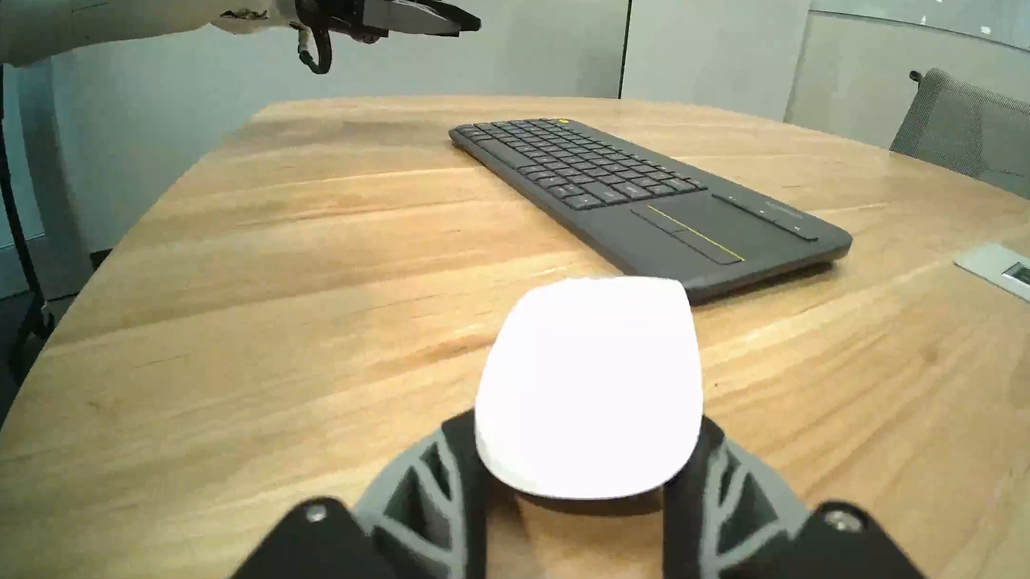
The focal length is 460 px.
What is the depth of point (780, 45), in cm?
240.8
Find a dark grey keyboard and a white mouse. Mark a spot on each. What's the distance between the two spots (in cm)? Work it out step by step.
Dark grey keyboard: at (582, 171), depth: about 32.2 cm
White mouse: at (591, 386), depth: about 12.3 cm
Gap across the image: about 11.5 cm
Depth gap = 32.2 - 12.3 = 19.9 cm
Total distance = sqrt(gap across the image^2 + depth gap^2) = sqrt(11.5^2 + 19.9^2) = 23.0 cm
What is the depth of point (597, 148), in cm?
38.0
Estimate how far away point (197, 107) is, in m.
1.51
